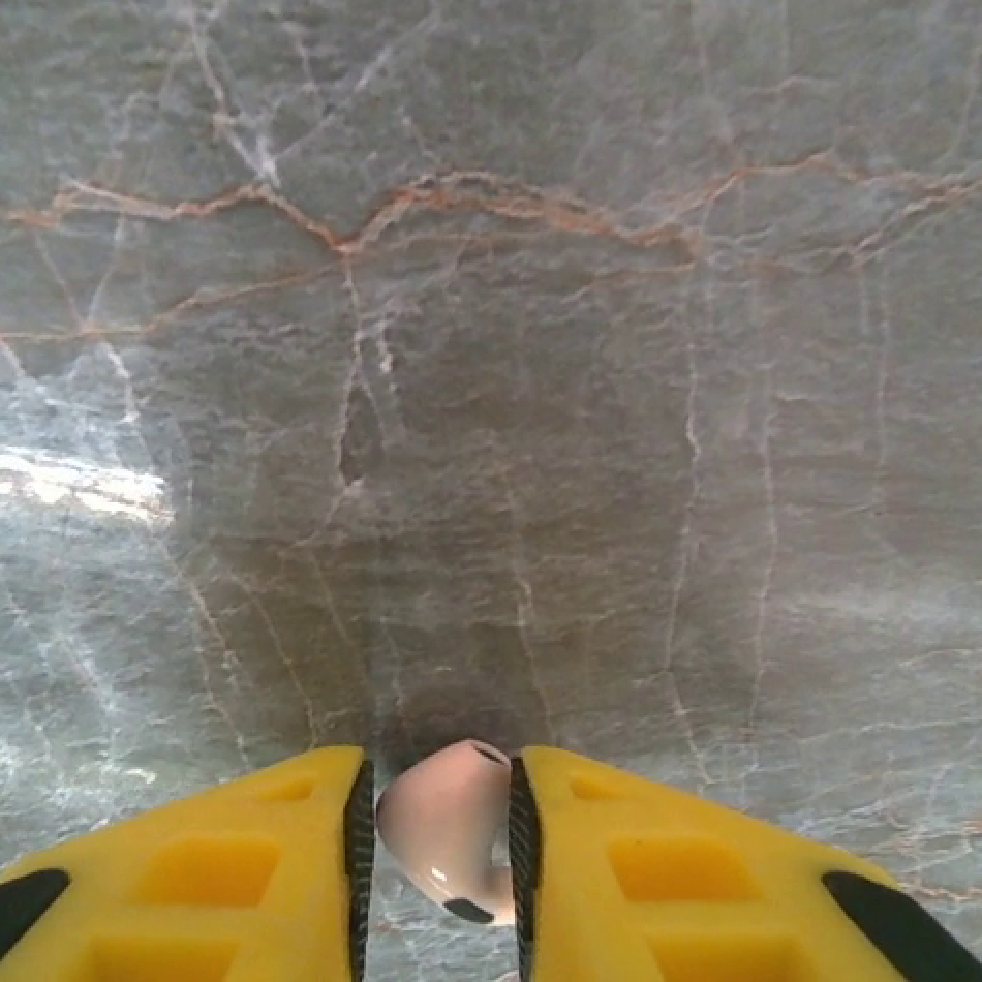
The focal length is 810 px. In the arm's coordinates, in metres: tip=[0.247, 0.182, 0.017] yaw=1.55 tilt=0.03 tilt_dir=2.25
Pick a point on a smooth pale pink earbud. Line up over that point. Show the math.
Smooth pale pink earbud: at (441, 815)
Going straight down, the gripper lands at: (445, 783)
Offset right in the picture ≈ -0.001 m
Offset up in the picture ≈ 0.000 m
Picture right, in the arm's axes = (cos(yaw), sin(yaw)) = (cos(1.55), sin(1.55)) = (0.021, 1.000)
Picture up, in the arm's axes = (-sin(yaw), cos(yaw)) = (-1.000, 0.021)
Move = offset right · picture right + offset up · picture up = -0.001 · (0.021, 1.000) + 0.000 · (-1.000, 0.021) = (0.000, -0.001) m
New position = tip + move = (0.247, 0.182) + (0.000, -0.001) = (0.247, 0.181) m
Length of the move = √(0.000² + (-0.001)²) = 0.001 m
Already lined up (within 0.02 m)? 0.001 < 0.02, so yes
